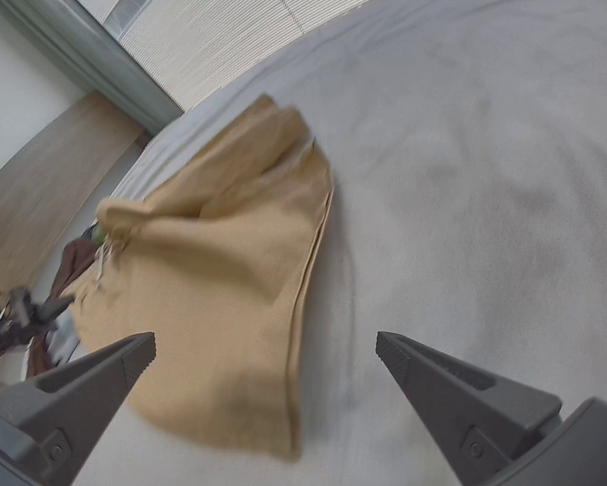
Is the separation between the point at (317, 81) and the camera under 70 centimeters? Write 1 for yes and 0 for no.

1

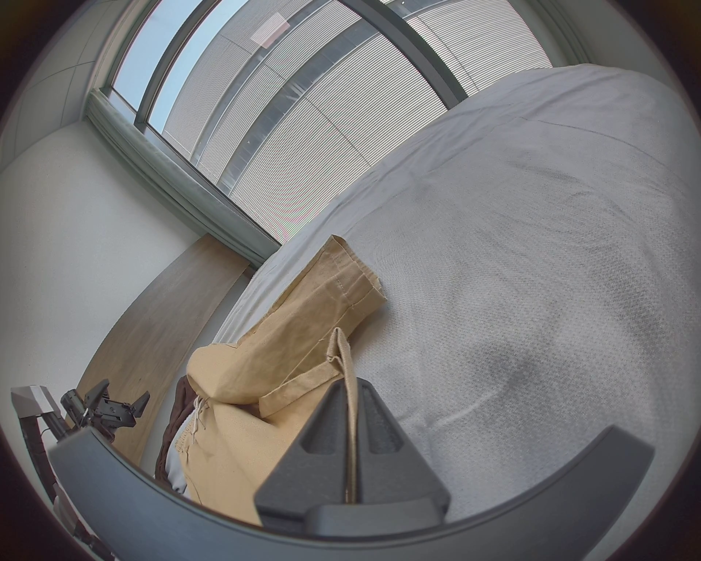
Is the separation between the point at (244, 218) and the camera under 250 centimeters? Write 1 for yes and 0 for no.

1

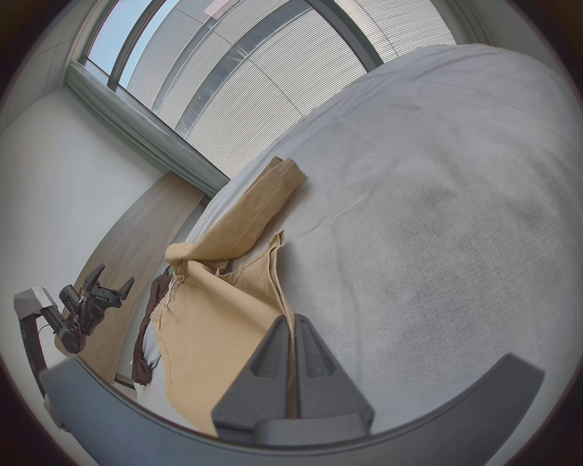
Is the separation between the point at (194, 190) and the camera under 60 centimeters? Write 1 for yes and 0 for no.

0

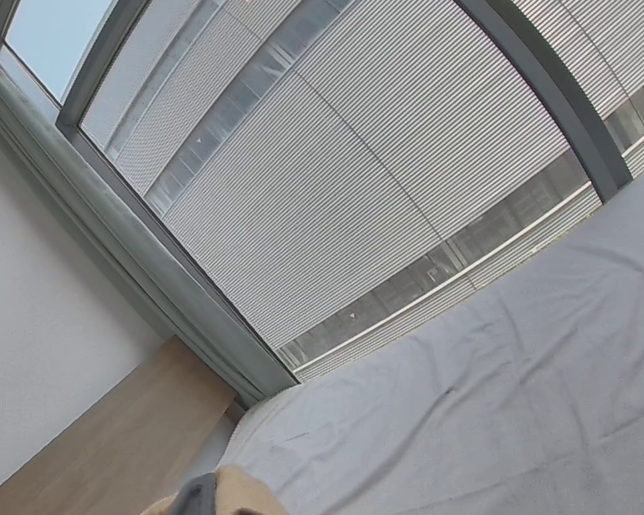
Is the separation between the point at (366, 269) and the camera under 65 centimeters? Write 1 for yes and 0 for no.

0

